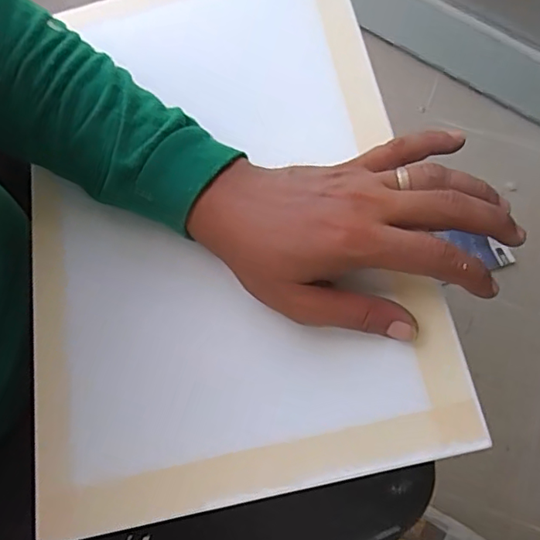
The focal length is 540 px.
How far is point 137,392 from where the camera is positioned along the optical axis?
33.9 cm

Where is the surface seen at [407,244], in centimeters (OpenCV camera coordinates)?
(7.4, -1.3, 28.4)

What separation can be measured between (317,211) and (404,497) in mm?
185

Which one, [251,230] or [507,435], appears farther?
[507,435]

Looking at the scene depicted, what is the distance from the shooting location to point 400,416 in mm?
301

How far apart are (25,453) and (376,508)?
22.1 cm

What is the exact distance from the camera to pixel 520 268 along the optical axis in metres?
0.850

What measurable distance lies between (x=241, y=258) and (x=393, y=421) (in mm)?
125

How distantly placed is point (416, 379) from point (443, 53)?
2.724ft

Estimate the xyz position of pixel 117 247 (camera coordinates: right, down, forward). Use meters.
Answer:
(-0.100, -0.015, 0.370)

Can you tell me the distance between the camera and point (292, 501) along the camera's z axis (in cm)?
31.7

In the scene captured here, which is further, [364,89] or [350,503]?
[364,89]

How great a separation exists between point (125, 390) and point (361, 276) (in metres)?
0.161

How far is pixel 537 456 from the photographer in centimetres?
74.9

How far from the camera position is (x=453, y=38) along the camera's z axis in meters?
0.926

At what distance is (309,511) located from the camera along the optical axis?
315mm

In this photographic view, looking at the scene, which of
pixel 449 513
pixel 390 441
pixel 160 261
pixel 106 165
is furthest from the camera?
pixel 449 513

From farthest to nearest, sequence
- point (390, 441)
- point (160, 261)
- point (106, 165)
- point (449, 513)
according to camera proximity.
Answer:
point (449, 513) > point (160, 261) > point (106, 165) > point (390, 441)

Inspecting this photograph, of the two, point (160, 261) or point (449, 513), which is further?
point (449, 513)

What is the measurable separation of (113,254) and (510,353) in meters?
0.665

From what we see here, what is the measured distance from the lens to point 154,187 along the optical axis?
12.82 inches

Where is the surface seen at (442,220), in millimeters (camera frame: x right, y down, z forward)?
(94, -27, 289)

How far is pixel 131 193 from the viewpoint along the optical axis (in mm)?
330
